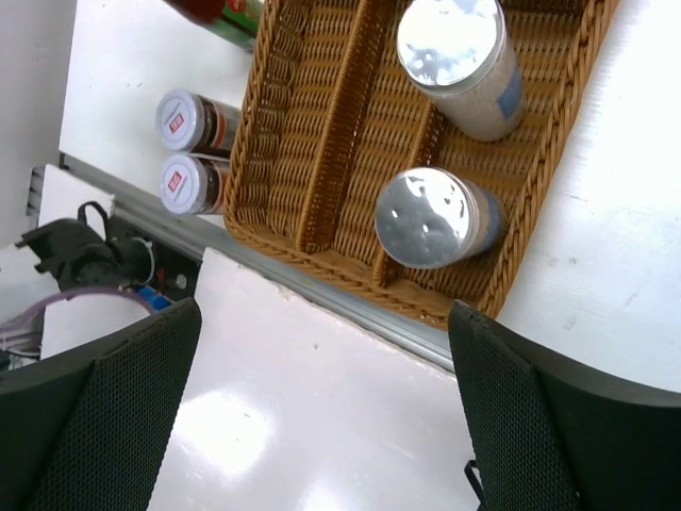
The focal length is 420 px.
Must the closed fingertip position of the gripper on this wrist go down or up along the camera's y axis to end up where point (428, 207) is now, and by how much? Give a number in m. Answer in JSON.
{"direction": "up", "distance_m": 0.047}

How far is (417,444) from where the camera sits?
16.37 inches

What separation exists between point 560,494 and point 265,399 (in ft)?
1.541

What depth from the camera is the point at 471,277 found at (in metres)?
0.375

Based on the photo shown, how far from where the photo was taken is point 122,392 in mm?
98

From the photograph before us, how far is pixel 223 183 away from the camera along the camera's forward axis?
43.9 centimetres

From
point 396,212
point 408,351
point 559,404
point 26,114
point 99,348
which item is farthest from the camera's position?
point 26,114

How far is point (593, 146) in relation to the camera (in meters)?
0.327

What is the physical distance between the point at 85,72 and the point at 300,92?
1.367 ft

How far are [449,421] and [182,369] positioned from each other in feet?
1.080

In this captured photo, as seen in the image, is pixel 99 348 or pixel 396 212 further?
pixel 396 212

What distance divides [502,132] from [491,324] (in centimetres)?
26.6

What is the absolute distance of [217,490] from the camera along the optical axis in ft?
1.852

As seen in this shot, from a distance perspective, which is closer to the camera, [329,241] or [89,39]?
[329,241]

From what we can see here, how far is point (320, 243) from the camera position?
0.427m

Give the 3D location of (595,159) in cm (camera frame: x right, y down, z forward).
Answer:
(20.2, -8.1, 32.7)

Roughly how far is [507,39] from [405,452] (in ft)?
1.223

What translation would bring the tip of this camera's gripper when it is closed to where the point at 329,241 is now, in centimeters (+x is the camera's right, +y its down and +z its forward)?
(-0.6, -3.8, 28.7)

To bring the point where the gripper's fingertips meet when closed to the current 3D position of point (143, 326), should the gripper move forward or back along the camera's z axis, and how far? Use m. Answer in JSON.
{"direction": "back", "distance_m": 0.036}

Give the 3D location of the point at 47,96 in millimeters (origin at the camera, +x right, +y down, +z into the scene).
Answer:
(-489, -276, 686)

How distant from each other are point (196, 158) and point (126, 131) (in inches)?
10.19

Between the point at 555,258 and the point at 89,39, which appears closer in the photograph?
the point at 555,258

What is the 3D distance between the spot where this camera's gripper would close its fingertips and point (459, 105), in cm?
17.8

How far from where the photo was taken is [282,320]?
486 millimetres

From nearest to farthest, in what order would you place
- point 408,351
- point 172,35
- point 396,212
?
point 396,212
point 408,351
point 172,35

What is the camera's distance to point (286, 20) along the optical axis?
41.0 cm

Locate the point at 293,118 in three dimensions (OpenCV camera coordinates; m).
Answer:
(-0.052, -0.156, 0.454)
